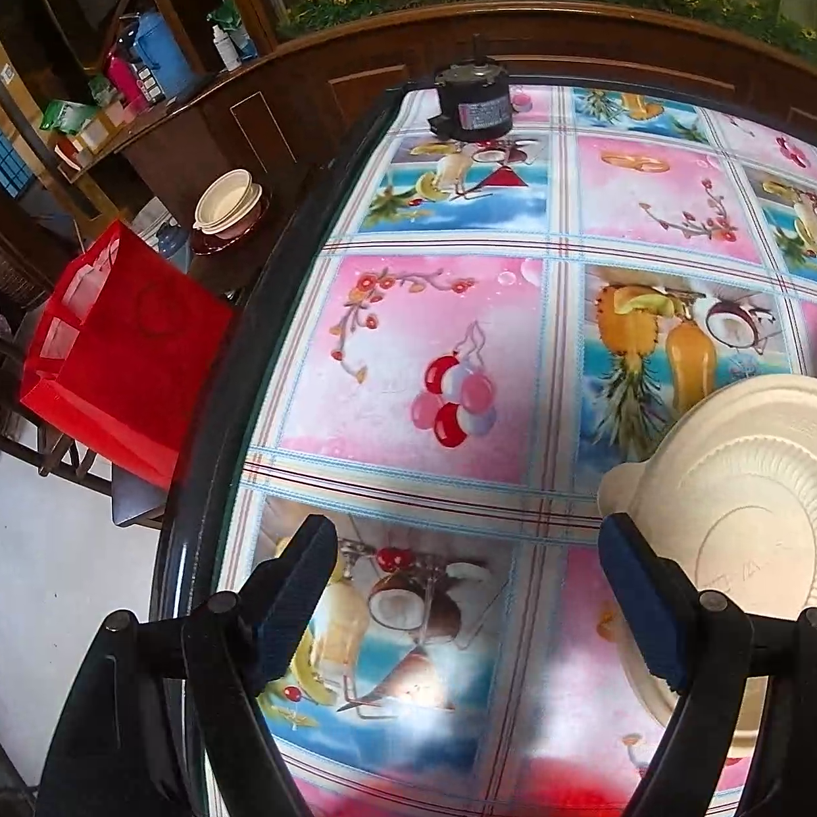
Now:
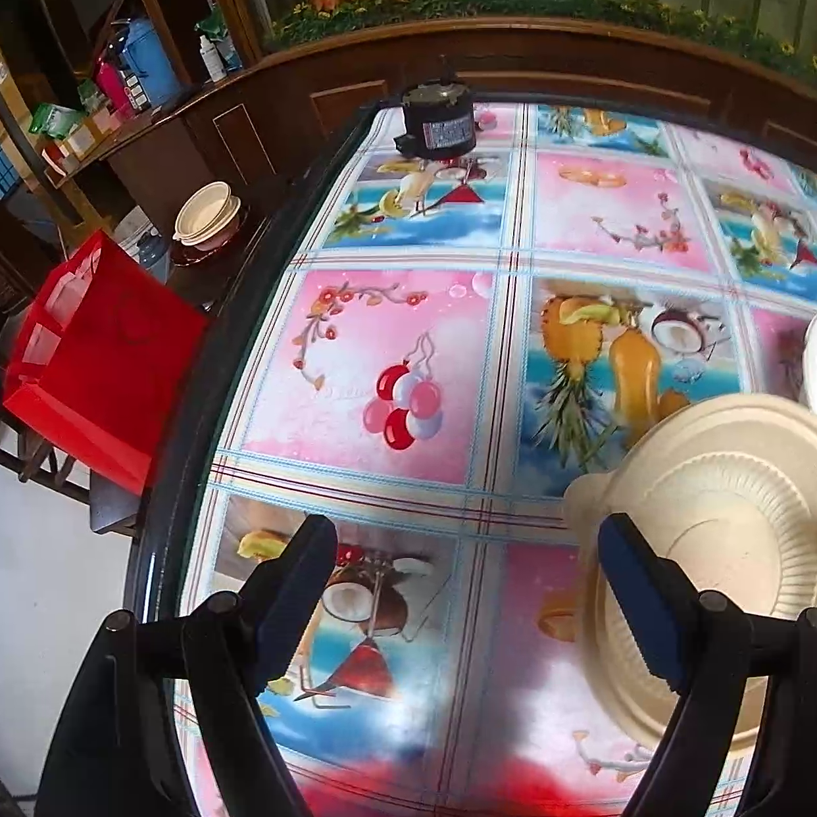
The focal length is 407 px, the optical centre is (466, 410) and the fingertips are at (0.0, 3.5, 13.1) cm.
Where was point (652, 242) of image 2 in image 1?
[700, 230]
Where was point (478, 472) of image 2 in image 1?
[536, 471]
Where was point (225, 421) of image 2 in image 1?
[259, 416]
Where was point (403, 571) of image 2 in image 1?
[457, 576]
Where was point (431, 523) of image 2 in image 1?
[486, 525]
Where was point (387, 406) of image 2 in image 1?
[437, 400]
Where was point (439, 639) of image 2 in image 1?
[494, 647]
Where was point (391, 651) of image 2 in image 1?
[442, 660]
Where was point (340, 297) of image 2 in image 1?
[380, 284]
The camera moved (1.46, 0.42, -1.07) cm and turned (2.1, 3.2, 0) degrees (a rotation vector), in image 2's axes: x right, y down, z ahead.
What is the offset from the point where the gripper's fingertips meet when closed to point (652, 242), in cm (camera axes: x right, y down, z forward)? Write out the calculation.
Same point in image 1: (700, 230)
Lens distortion: too large to triangulate
Estimated depth ≈ 23.4 cm
Right of the camera ≈ 12.4 cm
Down from the camera ≈ -11.2 cm
From the fingertips = (right, down, depth) − fingertips = (12.4, -11.2, 23.4) − (0.0, 3.5, 13.1) = (12.4, -14.7, 10.3) cm
Would the fingertips close on that exact spot? no
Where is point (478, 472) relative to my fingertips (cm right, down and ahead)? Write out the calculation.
Same point in image 1: (536, 471)
Lens distortion: small
Corrected for the turn = (536, 471) rotated by (-2.1, -3.2, 0) degrees = (513, 486)
Parallax in x = 513 − 478 = 35 px
Pixels from centre = 513 − 466 = 47 px
Depth = (focal length × move right − pixels from centre × move ahead) / parallax = (407 × 1.46 − 47 × (-1.07)) / 35 = (594.22 − (-50.29)) / 35 = 644.51 / 35 = 18.4 cm
Right of the camera = (x − centre x) × depth / focal length = (478 − 466) × 18.4 / 407 = 0.5 cm
Down from the camera = (y − centre y) × depth / focal length = (472 − 410) × 18.4 / 407 = 2.8 cm
From the fingertips = (right, down, depth) − fingertips = (0.5, 2.8, 18.4) − (0.0, 3.5, 13.1) = (0.5, -0.7, 5.3) cm
Would the fingertips close on that exact spot? no
